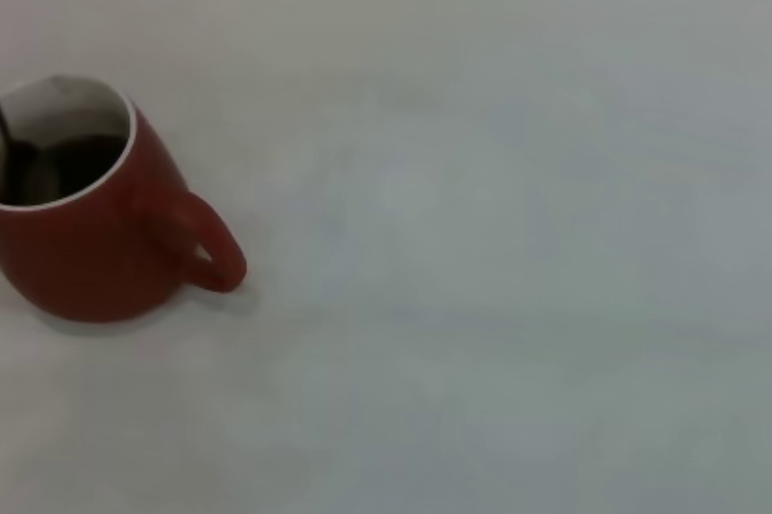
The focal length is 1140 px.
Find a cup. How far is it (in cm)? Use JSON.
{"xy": [100, 253], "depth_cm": 53.0}
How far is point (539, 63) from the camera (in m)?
0.66
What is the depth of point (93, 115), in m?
0.55
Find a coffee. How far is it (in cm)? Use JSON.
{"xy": [63, 168], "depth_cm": 56.1}
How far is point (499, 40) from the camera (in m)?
0.67
